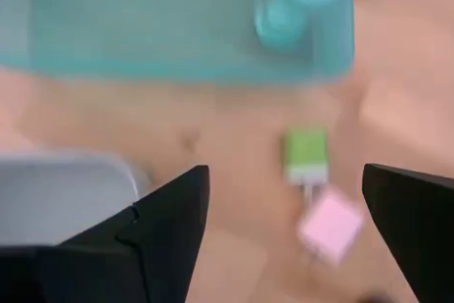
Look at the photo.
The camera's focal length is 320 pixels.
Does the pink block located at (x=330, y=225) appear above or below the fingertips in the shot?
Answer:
Below.
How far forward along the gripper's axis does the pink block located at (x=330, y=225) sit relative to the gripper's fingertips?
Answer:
10.9 cm.
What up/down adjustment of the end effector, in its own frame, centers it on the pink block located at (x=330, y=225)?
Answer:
Down: 10.3 cm.
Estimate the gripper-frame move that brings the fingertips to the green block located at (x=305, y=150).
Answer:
Right: 2.3 cm, down: 4.8 cm and forward: 12.6 cm.
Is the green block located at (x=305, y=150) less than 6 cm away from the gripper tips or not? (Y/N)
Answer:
N.
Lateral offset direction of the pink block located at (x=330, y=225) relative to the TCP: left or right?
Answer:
Right.
